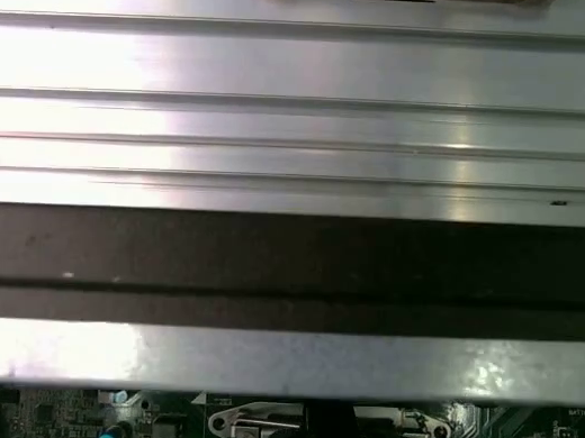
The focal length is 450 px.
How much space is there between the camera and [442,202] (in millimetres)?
226

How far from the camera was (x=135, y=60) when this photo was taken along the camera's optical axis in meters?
0.230

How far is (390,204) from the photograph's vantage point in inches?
8.92

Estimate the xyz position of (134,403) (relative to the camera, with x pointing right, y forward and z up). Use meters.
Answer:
(-0.067, 0.188, -0.079)

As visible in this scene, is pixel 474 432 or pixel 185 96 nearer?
pixel 474 432

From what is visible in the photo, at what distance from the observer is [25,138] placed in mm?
232

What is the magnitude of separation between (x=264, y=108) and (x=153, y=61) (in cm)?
6.1

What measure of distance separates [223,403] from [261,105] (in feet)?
0.471

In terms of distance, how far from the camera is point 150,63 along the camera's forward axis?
0.230m

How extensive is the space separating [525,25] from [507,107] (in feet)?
0.146

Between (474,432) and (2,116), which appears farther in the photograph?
(2,116)

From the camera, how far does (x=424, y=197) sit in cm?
22.7

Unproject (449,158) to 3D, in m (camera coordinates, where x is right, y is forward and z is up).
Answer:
(0.080, 0.228, 0.031)

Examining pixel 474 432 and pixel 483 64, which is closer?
pixel 474 432

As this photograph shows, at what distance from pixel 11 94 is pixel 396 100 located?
0.197 m

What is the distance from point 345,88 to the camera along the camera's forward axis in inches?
8.95

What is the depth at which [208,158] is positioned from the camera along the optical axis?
0.229m

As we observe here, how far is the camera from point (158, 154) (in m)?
0.230

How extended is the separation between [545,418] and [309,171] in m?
0.154

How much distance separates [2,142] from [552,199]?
11.21 inches

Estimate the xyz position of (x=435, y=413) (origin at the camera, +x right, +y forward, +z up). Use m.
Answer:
(0.061, 0.185, -0.083)
